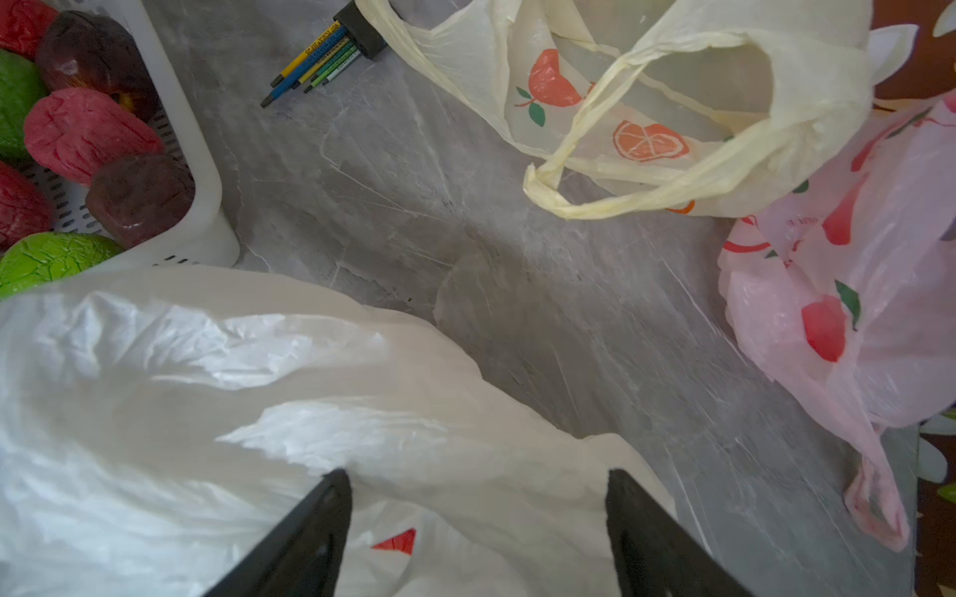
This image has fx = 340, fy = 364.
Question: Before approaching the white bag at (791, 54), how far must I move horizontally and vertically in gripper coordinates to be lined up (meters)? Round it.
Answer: To center the white bag at (791, 54) on the tool axis, the gripper moves 0.15 meters to the right and 0.11 meters up.

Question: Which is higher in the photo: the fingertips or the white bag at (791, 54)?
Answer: In the photo, the white bag at (791, 54) appears higher than the fingertips.

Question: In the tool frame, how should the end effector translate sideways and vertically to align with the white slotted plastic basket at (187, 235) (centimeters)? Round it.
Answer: You'd move 17 centimeters to the left and 3 centimeters up.

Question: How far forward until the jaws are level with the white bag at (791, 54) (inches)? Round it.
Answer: Approximately 5 inches.

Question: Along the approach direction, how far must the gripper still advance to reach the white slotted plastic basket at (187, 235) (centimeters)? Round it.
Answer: About 12 centimeters.

